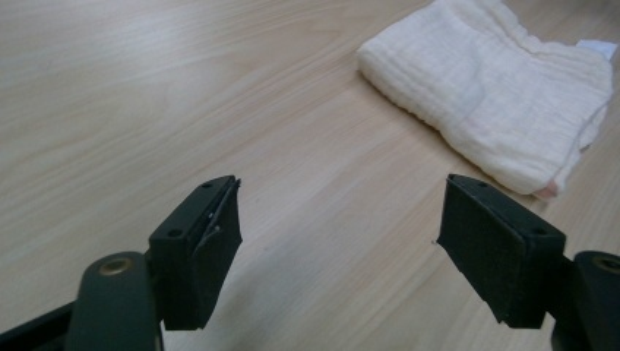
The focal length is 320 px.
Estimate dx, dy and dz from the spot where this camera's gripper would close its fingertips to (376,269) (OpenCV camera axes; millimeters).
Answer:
(20, 37, 31)

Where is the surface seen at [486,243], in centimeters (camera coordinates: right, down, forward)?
(4.3, 1.7, 7.7)

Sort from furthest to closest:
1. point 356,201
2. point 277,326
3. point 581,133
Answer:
point 581,133, point 356,201, point 277,326

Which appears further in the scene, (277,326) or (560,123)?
(560,123)

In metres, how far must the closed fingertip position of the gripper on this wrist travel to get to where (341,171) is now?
0.06

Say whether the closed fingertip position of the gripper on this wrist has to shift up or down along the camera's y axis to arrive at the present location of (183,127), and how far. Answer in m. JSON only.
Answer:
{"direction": "up", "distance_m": 0.032}

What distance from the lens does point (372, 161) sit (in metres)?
0.18

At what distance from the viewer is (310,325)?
5.00 inches

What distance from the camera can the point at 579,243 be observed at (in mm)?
171

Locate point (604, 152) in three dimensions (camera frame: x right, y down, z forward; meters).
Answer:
(0.202, -0.015, 0.215)

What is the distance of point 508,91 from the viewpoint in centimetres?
20.8

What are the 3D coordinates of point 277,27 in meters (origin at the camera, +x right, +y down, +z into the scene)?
(-0.023, -0.108, 0.230)

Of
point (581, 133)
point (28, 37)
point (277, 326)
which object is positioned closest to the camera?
point (277, 326)

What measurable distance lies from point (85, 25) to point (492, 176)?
26.5cm

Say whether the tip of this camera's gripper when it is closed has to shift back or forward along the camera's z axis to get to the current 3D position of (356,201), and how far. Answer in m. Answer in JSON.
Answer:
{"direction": "forward", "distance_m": 0.049}

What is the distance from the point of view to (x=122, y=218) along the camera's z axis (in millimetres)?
138

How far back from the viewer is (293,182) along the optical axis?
162 mm

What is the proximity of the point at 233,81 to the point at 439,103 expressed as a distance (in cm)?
12.4

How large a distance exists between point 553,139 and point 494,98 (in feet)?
0.13

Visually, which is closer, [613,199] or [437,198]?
[437,198]

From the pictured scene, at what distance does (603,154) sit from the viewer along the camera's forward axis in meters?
0.21

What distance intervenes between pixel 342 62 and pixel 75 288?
0.20 m

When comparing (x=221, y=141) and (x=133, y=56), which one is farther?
(x=133, y=56)

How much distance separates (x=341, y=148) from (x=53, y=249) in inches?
5.49

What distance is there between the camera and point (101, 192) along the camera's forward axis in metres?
0.14

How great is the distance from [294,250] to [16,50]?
0.19 m

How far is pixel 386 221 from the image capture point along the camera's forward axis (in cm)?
15.8
